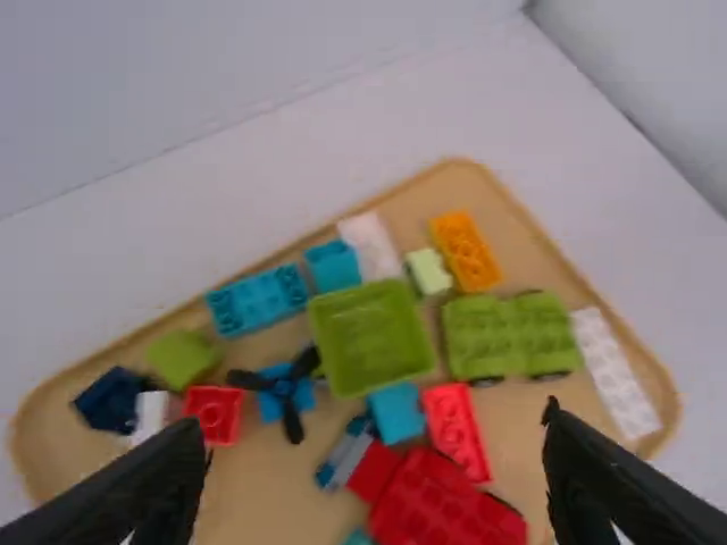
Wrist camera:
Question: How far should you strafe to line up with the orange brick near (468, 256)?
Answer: Should be 0.071m right.

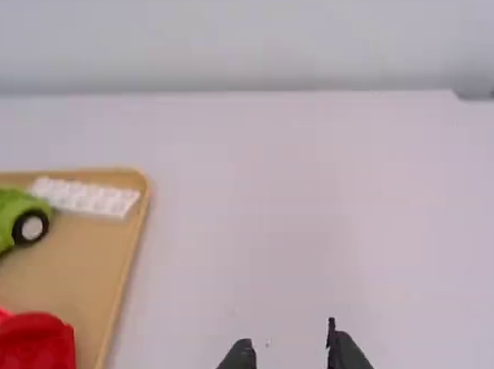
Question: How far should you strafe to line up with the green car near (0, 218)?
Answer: Should be 0.211m left.

